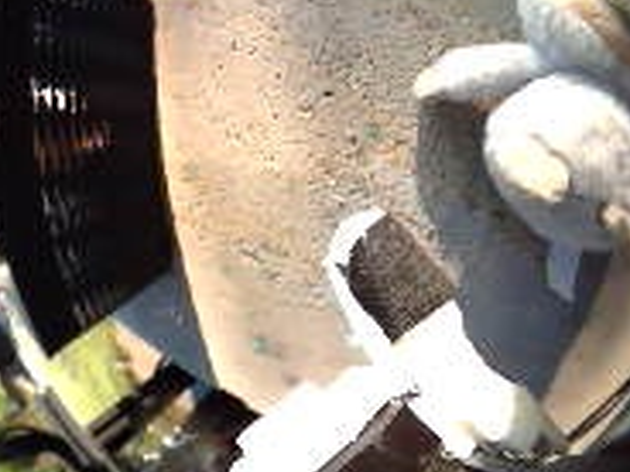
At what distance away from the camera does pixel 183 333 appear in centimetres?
27.6

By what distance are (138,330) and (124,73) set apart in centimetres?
35.1

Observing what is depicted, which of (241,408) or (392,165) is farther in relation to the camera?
(241,408)

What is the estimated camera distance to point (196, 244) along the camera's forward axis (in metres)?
0.212

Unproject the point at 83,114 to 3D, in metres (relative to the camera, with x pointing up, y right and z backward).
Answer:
(0.077, -0.149, -0.114)

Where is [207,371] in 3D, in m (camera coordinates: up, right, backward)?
(-0.174, -0.125, -0.292)

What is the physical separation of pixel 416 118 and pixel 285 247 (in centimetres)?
11.7

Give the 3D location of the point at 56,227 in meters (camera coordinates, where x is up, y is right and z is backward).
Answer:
(-0.001, -0.156, -0.110)

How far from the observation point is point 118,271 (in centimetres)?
16.5

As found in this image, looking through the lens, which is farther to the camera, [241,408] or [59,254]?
[241,408]

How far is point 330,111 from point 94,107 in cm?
16.1

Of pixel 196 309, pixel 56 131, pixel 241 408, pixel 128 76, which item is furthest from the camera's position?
pixel 241 408

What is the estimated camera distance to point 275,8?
127 mm

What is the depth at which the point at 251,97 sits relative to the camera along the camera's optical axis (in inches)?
6.00

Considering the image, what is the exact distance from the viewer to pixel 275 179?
0.168 m

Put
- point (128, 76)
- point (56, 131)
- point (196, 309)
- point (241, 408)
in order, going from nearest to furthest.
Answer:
point (56, 131), point (128, 76), point (196, 309), point (241, 408)

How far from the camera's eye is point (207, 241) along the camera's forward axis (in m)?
0.206

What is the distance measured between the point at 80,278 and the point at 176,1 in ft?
0.770

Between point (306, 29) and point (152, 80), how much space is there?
0.140 meters

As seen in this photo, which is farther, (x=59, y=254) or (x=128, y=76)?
(x=128, y=76)

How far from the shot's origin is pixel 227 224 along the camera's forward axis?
193 millimetres

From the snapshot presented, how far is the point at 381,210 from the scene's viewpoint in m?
0.155

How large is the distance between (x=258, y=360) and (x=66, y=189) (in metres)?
0.223
